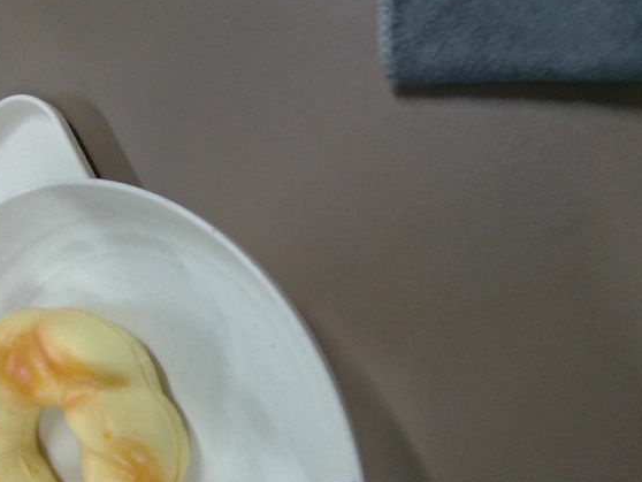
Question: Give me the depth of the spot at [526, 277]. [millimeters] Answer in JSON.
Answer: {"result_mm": 214}

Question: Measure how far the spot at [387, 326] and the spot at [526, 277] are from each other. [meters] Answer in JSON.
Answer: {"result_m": 0.062}

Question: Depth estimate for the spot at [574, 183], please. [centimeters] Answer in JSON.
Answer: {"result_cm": 20.5}

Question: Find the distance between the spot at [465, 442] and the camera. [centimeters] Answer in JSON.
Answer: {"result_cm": 22.6}

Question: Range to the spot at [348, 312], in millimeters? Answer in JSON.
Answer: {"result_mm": 241}

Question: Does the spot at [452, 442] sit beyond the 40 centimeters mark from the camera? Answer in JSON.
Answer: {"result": false}

